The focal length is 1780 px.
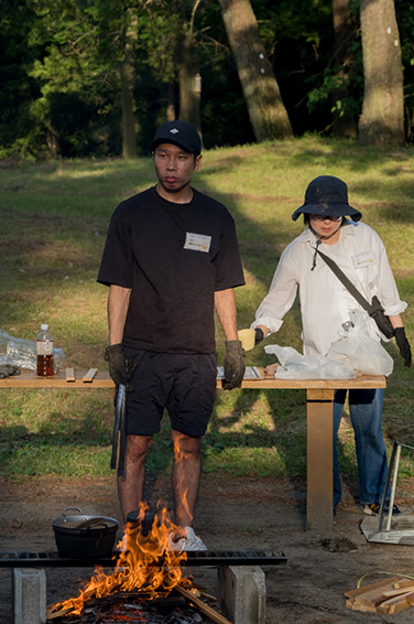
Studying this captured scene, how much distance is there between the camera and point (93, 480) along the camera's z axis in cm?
1343

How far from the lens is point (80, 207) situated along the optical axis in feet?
111

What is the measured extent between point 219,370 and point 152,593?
3.17 meters

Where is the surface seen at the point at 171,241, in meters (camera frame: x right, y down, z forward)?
(-0.18, -0.36, 9.18)

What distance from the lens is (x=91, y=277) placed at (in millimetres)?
25134

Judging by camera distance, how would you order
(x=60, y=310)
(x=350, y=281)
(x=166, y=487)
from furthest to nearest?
(x=60, y=310) > (x=166, y=487) > (x=350, y=281)

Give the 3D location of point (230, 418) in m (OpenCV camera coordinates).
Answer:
(0.22, 0.98, 16.42)

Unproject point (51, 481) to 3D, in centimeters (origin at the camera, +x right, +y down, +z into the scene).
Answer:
(-117, 127, 1338)

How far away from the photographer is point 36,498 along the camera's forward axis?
12568 mm

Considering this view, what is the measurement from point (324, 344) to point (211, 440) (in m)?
4.41

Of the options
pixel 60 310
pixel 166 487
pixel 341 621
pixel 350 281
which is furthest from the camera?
pixel 60 310

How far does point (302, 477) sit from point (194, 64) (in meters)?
48.4

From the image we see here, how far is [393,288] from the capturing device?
11071mm

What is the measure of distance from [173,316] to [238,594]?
5.91ft

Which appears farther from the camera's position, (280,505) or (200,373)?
(280,505)

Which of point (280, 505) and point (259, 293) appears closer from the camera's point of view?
point (280, 505)

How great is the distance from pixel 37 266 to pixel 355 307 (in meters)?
15.5

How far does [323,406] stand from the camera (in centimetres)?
1113

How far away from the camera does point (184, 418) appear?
9.41m

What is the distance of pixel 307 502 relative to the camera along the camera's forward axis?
1117 cm

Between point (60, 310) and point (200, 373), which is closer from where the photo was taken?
point (200, 373)

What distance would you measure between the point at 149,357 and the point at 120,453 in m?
0.52

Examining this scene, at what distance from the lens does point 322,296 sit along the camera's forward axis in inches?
434
